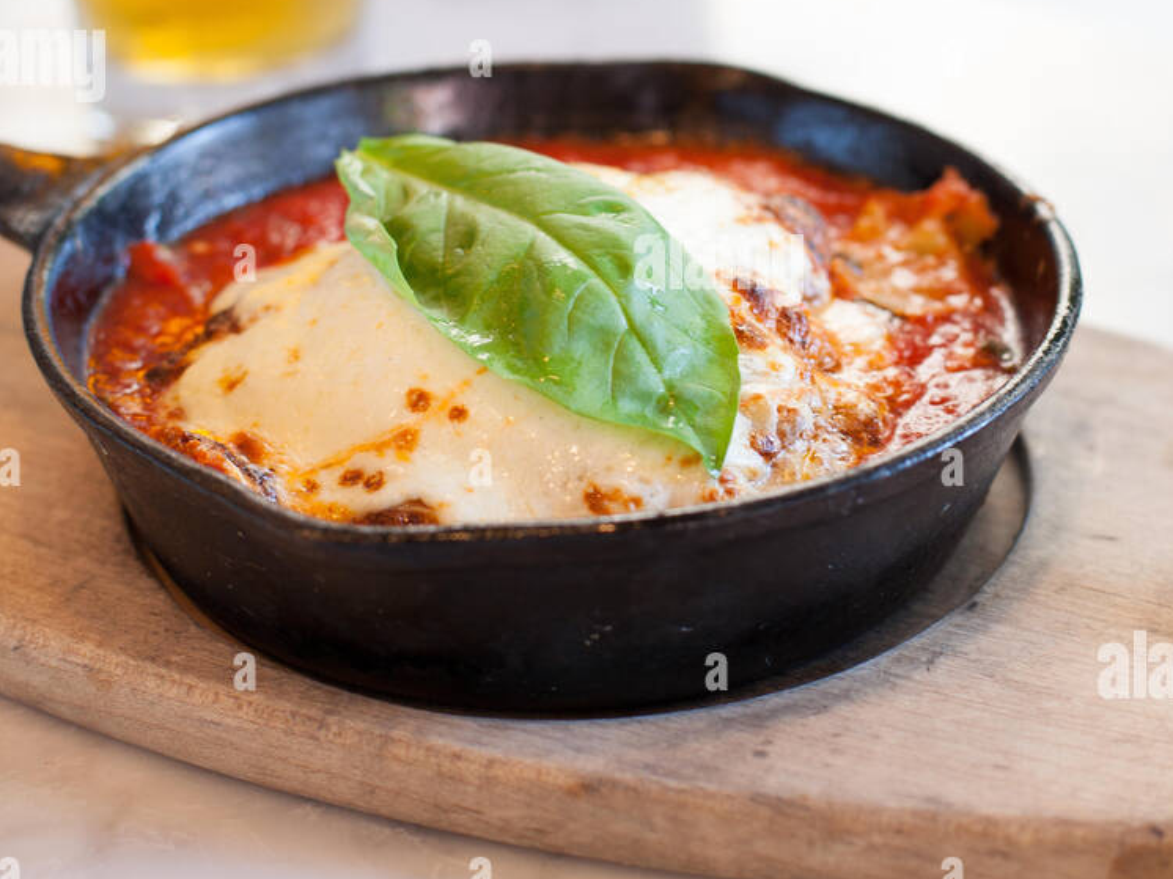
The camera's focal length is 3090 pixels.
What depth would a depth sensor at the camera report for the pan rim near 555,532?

415 mm.

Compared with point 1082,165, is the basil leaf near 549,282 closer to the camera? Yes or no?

Yes.

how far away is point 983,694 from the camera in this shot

455 mm.

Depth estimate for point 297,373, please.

469 mm.

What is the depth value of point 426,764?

441 mm.

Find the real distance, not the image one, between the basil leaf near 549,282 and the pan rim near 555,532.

52 mm.

